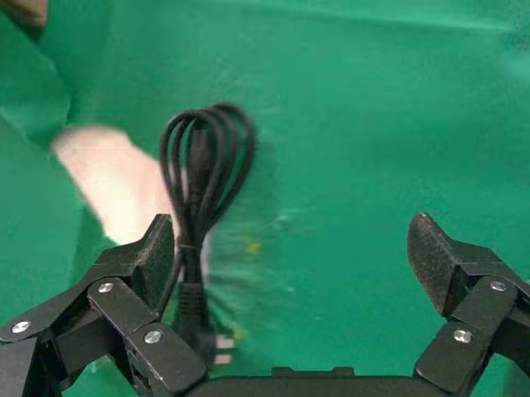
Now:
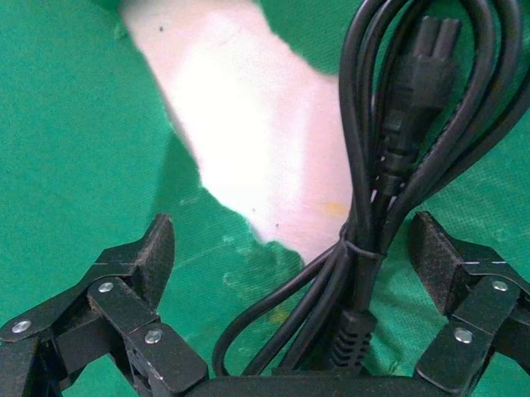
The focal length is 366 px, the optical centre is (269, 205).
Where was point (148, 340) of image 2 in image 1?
on the gripper
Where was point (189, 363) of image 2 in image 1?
on the gripper
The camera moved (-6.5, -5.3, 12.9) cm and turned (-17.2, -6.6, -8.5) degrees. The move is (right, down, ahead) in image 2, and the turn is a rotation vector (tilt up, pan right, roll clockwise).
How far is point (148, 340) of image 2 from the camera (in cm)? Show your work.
Match in image 1: it moves with the camera, so can't triangulate
Depth ≈ 8.5 cm
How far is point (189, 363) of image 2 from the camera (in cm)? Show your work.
Match in image 1: it moves with the camera, so can't triangulate
Depth ≈ 7.8 cm
